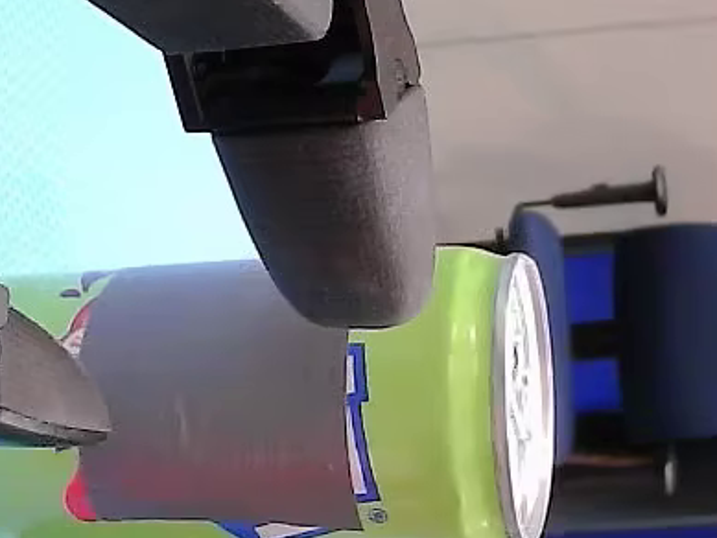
**Point to the blue chair.**
(699, 330)

**Where in the image do you see a green can, and how far from the camera (in cm)?**
(413, 441), 20 cm

**Tell me the distance from the viewpoint to the point at (238, 293).**
21 cm.

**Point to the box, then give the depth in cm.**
Box not visible.

**What is the distance between the camera and the point at (542, 223)?**
226 cm.

